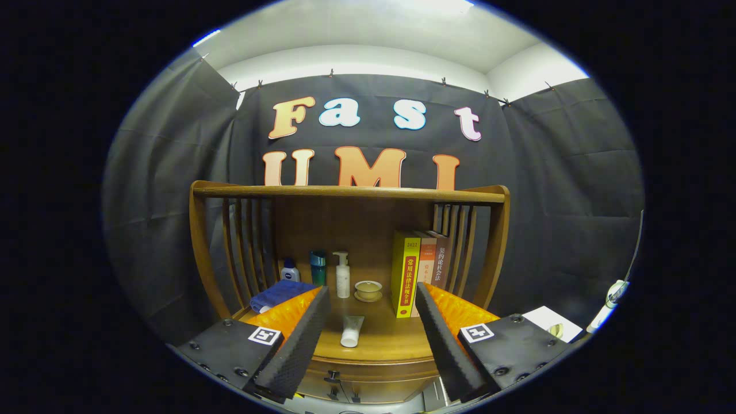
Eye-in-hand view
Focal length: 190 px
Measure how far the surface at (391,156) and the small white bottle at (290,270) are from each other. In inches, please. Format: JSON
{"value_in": 27.5}
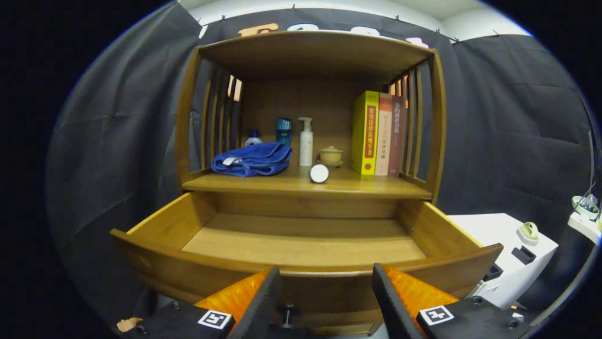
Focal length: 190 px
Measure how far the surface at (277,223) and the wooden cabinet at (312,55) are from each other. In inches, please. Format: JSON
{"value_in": 20.3}
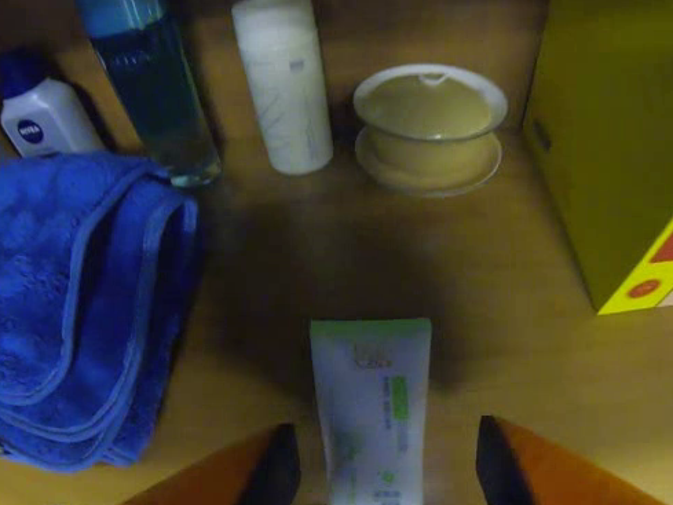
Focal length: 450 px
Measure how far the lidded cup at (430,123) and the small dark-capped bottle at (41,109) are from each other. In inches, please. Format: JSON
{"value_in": 9.4}
